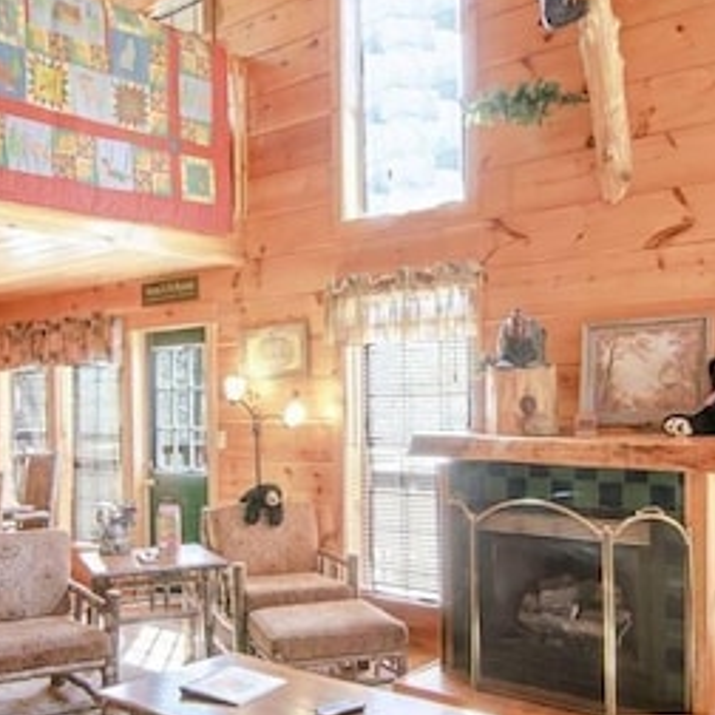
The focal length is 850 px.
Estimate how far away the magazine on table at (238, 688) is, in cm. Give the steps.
Endpoints: (184, 680), (275, 690)
True size ~ 30.0 cm
Apparent size = sqrt((275 - 184)**2 + (690 - 680)**2) = 92 px
Distance from the camera = focal length * true size / apparent size = 850 * 30.0 / 92 = 277.2 cm
